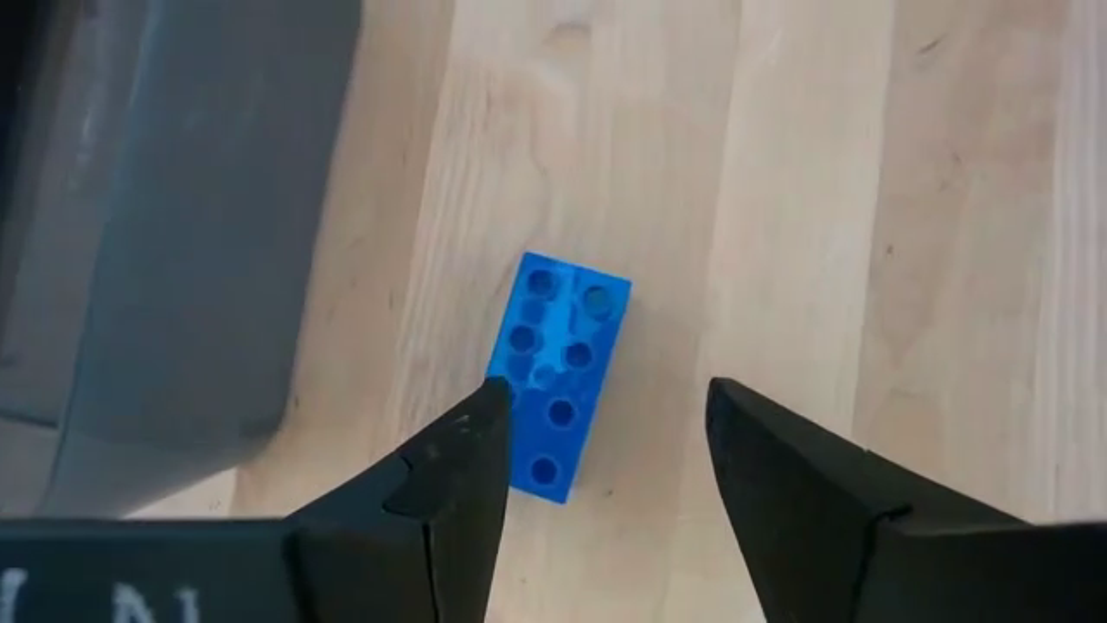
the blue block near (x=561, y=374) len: 0.062 m
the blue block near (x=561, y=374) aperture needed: 0.031 m
